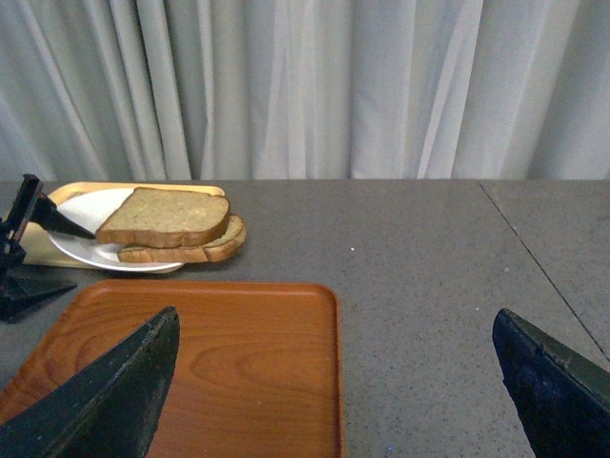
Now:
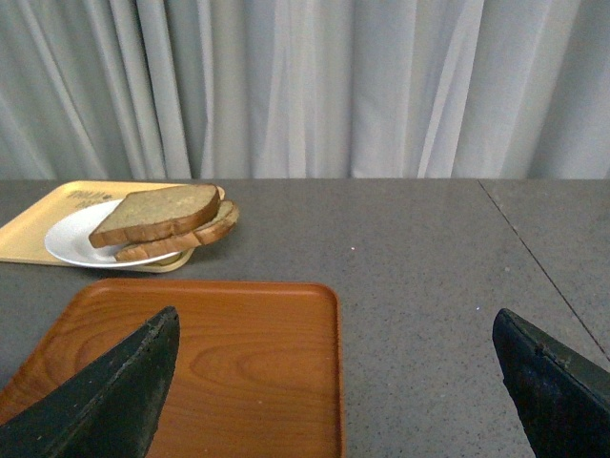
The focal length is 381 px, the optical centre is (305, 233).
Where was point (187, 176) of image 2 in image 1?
[187, 178]
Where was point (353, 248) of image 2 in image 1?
[352, 249]
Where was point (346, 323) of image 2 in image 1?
[346, 324]
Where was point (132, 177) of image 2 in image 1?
[133, 179]
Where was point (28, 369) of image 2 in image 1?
[28, 370]
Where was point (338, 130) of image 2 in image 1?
[338, 130]
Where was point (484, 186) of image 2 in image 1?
[484, 187]
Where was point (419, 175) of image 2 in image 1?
[419, 175]
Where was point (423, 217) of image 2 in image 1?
[423, 217]
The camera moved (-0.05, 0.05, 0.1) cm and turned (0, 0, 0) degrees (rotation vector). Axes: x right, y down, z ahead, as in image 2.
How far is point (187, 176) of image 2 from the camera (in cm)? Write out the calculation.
In image 1: (187, 178)
Lens distortion: small
With the camera's turn undone = (187, 178) rotated by (0, 0, 0) degrees = (187, 178)
Shift in y = 178 − 176 = 2 px, too small to triangulate
Estimated depth ≈ 71.2 cm
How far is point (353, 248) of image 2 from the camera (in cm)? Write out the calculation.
In image 1: (352, 249)
Lens distortion: small
With the camera's turn undone = (352, 249) rotated by (0, 0, 0) degrees = (352, 249)
Shift in x = 352 − 353 = -1 px, too small to triangulate
Estimated depth ≈ 52.1 cm
